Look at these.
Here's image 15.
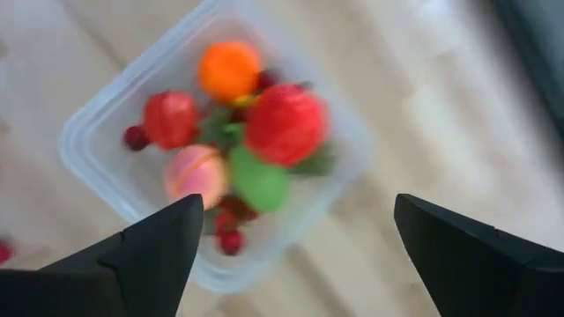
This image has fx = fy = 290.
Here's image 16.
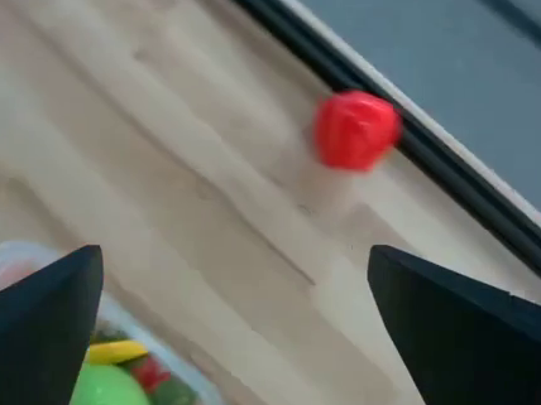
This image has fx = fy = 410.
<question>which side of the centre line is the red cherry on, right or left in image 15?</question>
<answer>left</answer>
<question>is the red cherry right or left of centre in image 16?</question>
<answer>right</answer>
